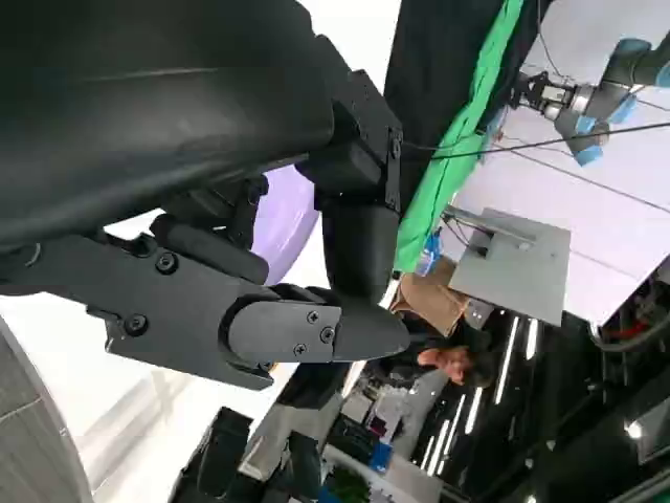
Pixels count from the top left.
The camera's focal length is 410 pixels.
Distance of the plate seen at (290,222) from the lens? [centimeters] About 44.8 centimeters
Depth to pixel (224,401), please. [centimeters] About 51.7 centimeters
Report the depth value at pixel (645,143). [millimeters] About 1713 millimeters
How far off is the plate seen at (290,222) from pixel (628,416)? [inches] About 148.8 inches
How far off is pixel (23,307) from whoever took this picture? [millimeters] About 204 millimeters
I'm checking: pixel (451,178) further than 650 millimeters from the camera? Yes
